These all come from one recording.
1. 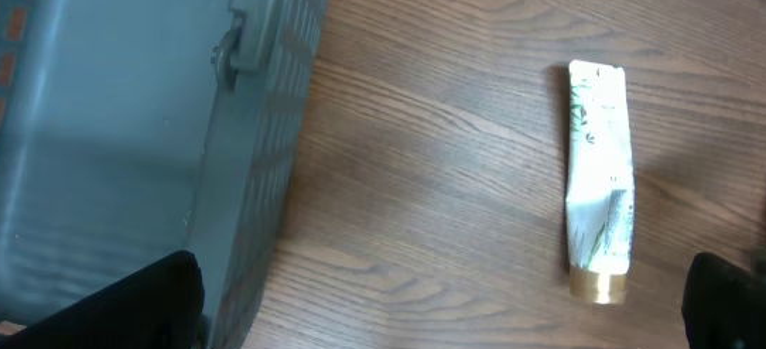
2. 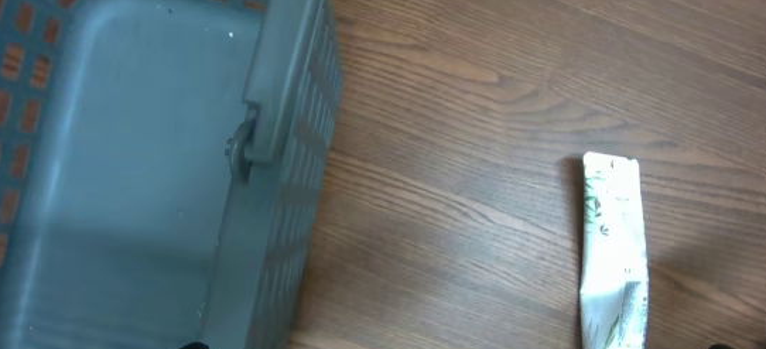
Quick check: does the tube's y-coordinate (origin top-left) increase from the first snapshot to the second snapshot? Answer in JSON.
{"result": "yes"}

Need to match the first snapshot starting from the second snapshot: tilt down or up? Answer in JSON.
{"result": "down"}

